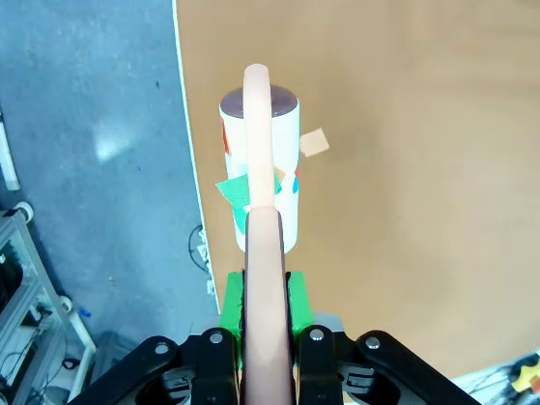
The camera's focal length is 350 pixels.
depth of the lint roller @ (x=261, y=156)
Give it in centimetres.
Roughly 14 centimetres.

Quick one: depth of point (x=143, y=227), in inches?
Roughly 51 inches.

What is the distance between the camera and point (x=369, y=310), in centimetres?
Roughly 39 centimetres.

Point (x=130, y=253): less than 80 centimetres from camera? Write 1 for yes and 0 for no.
0

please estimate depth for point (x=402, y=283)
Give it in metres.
Roughly 0.38 metres.

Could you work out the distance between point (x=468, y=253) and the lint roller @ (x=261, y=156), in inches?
Roughly 13 inches.

